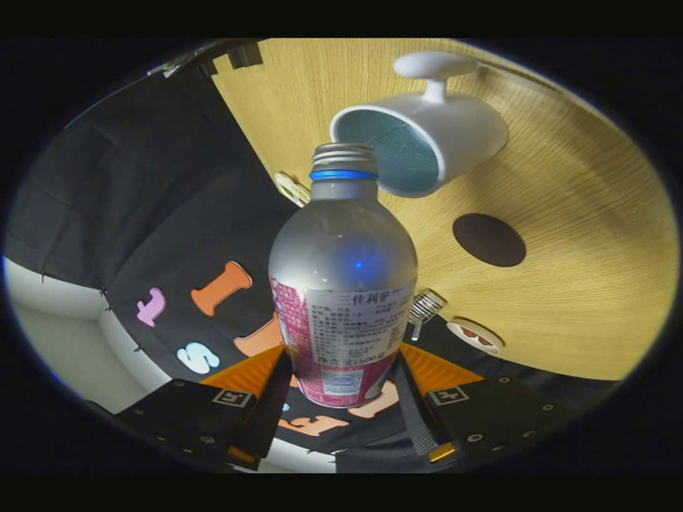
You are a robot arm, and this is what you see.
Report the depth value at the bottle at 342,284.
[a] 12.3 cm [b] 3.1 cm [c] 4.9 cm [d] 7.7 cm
d

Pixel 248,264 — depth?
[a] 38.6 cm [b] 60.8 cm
b

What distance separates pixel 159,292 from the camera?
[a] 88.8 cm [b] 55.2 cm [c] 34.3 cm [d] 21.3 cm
b

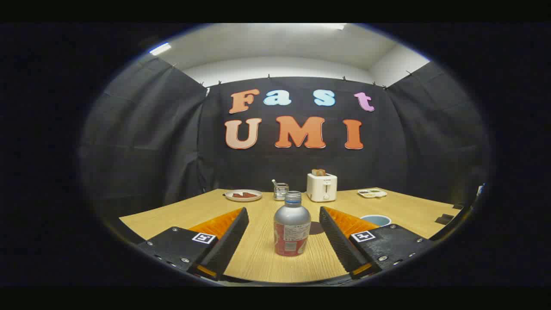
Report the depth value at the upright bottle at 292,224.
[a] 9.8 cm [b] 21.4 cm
b

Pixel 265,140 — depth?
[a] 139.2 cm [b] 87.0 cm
b

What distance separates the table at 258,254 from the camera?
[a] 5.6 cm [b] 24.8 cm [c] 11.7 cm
b

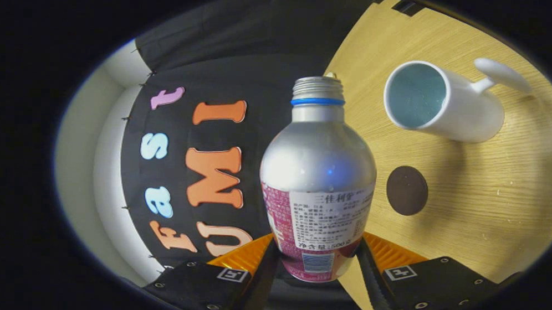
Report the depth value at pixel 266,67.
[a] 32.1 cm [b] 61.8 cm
b

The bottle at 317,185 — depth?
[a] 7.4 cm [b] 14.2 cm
a

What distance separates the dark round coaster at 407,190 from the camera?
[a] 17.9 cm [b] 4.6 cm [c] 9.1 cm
a

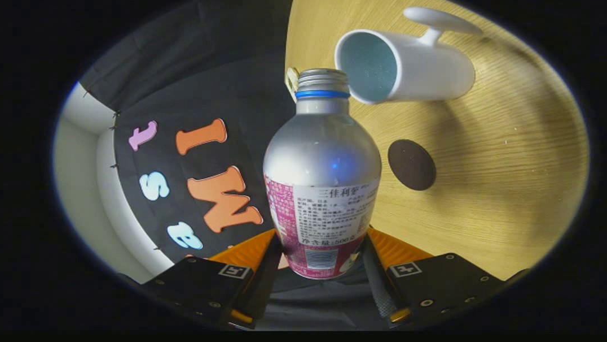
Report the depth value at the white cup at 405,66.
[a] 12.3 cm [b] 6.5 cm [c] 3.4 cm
b

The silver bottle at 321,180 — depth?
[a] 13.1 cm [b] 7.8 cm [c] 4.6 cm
b

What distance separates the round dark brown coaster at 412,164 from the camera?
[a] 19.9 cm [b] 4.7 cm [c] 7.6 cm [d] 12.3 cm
a

